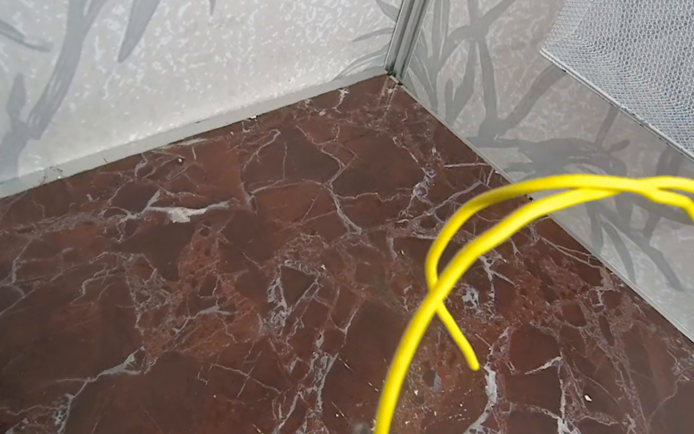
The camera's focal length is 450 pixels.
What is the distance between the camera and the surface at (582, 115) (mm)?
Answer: ~644 mm
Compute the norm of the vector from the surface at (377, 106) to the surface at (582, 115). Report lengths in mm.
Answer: ~309 mm
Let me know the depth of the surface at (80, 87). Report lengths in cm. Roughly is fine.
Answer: ~51 cm
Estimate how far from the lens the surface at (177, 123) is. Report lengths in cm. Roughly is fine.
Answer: ~62 cm
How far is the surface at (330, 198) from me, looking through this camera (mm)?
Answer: ~582 mm
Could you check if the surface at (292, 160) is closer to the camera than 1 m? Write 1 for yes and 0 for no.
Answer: 1
